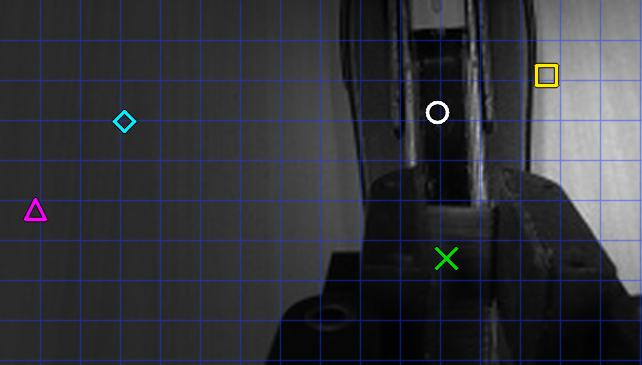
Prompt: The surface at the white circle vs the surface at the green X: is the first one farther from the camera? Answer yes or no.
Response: yes

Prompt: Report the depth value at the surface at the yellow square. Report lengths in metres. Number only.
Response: 0.170

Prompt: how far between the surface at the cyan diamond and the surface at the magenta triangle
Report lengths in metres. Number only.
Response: 0.036

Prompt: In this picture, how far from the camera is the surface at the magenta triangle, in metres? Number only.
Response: 0.194

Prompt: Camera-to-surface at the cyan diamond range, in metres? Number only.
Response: 0.194

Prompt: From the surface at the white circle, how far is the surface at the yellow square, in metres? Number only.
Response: 0.060

